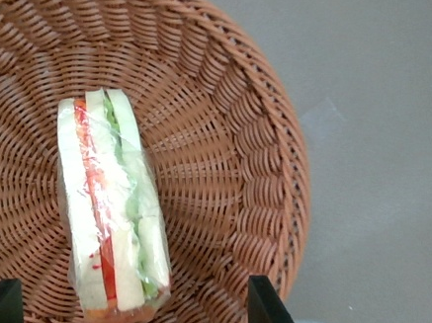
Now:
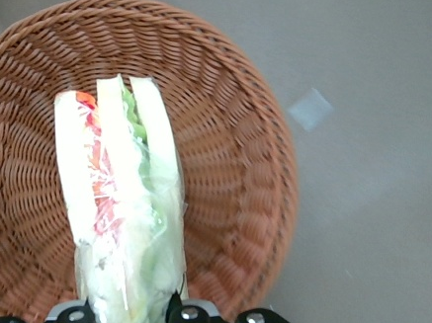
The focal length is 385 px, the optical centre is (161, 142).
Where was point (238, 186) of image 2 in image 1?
[236, 202]
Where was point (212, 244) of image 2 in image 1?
[200, 268]
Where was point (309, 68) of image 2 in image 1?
[323, 74]
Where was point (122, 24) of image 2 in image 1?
[115, 2]
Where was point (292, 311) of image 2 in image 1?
out of view
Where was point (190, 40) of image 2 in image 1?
[195, 28]
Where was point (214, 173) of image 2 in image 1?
[208, 185]
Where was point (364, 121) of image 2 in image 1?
[378, 137]
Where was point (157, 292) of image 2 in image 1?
moved
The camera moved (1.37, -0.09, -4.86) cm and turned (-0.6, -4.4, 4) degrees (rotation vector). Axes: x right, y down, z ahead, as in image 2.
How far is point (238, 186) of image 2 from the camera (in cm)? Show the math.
In image 1: (236, 202)
Lens distortion: small
With the camera's turn undone = (236, 202) rotated by (0.6, 4.4, -4) degrees = (271, 192)
Shift in x = 271 - 238 = 33 px
Pixels from centre = 271 - 161 = 110 px
Depth = (focal length * move right - pixels from centre * move ahead) / shift = (385 * 1.37 - 110 * (-4.86)) / 33 = (527.45 - (-534.6)) / 33 = 1062.05 / 33 = 32.2 cm
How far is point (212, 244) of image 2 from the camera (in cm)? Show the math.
In image 1: (200, 268)
Lens distortion: small
With the camera's turn undone = (200, 268) rotated by (0.6, 4.4, -4) degrees = (239, 261)
Shift in x = 239 - 212 = 27 px
Pixels from centre = 239 - 161 = 78 px
Depth = (focal length * move right - pixels from centre * move ahead) / shift = (385 * 1.37 - 78 * (-4.86)) / 27 = (527.45 - (-379.08)) / 27 = 906.53 / 27 = 33.6 cm
